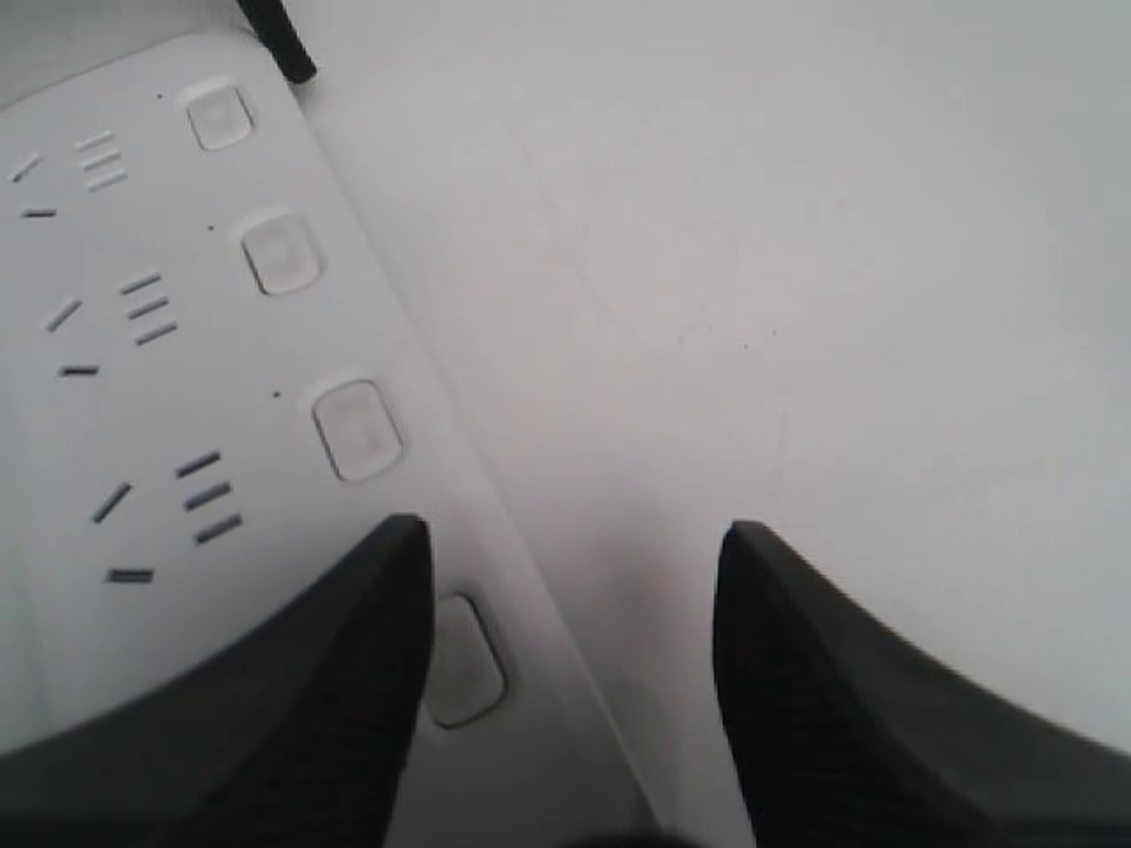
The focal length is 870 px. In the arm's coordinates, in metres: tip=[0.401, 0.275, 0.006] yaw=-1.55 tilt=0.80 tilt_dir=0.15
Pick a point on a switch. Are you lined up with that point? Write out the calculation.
Switch: pixel (463, 659)
Going straight down, the gripper lands at: (578, 636)
Error right in the picture ≈ -0.016 m
Error up in the picture ≈ -0.004 m
Picture right, in the arm's axes = (cos(yaw), sin(yaw)) = (cos(-1.55), sin(-1.55)) = (0.021, -1.000)
Picture up, in the arm's axes = (-sin(yaw), cos(yaw)) = (1.000, 0.021)
Move = error right × picture right + error up × picture up = -0.016 × (0.021, -1.000) + (-0.004) × (1.000, 0.021) = (-0.004, 0.016) m
Target = tip + move = (0.401, 0.275) + (-0.004, 0.016) = (0.397, 0.291) m
Length of the move = √((-0.004)² + 0.016²) = 0.016 m
Lined up (within 0.02 m)? 0.016 < 0.02, so yes
